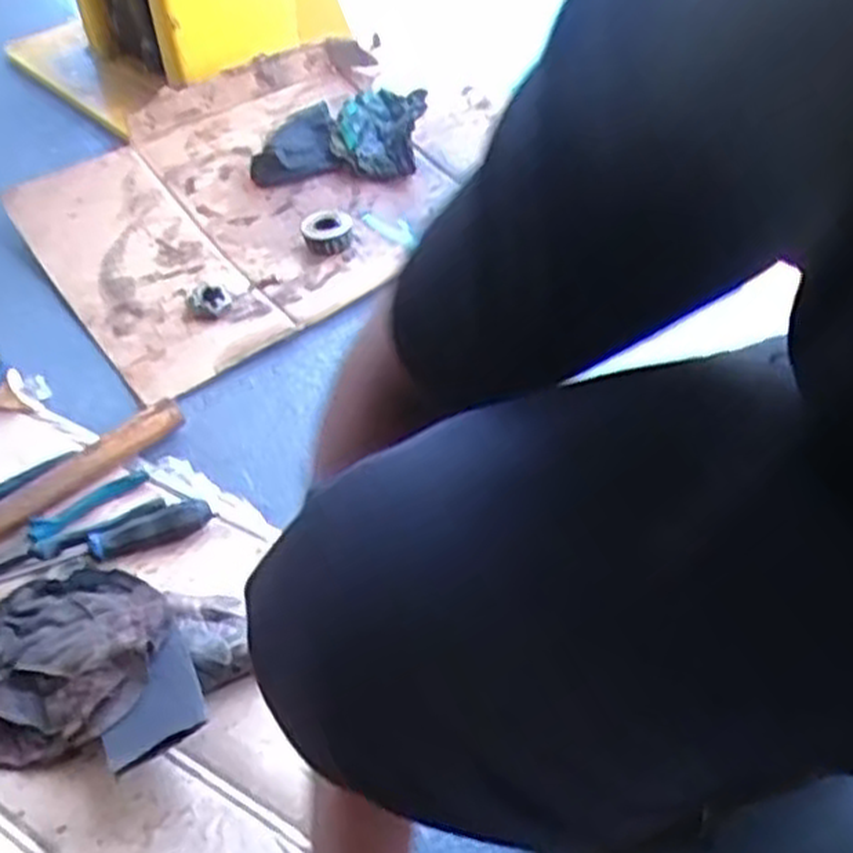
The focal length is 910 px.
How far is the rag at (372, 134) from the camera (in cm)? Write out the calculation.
Edges: (330, 128), (414, 128)
True size ≈ 11.0 cm
Size in pixels = 414 - 330 = 84 px
Distance from the camera = focal length * true size / size in pixels = 910 * 11.0 / 84 = 119.2 cm
